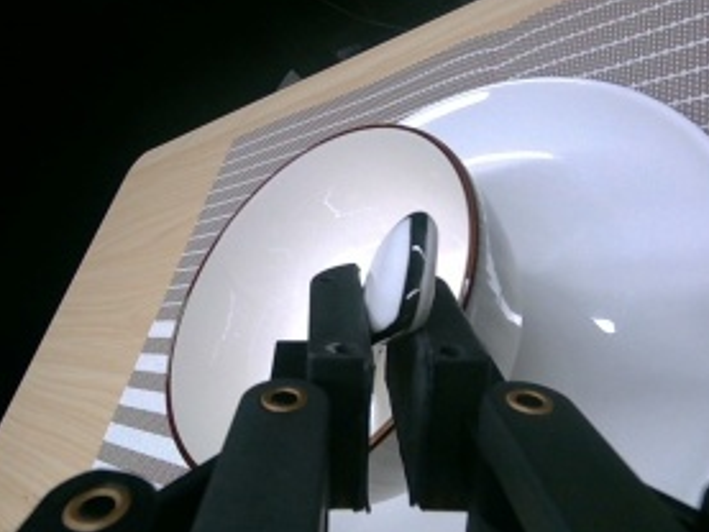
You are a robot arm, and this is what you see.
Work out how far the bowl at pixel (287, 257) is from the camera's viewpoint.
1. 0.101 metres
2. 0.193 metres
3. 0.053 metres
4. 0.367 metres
2. 0.193 metres

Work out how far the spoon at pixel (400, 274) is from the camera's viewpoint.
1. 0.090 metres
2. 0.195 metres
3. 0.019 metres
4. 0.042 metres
1. 0.090 metres

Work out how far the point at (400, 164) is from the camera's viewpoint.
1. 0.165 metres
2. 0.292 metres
1. 0.165 metres

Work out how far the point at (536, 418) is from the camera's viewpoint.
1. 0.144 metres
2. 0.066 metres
2. 0.066 metres

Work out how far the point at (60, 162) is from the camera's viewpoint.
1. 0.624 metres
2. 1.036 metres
2. 1.036 metres

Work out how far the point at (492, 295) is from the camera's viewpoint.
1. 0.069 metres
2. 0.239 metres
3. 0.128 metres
3. 0.128 metres

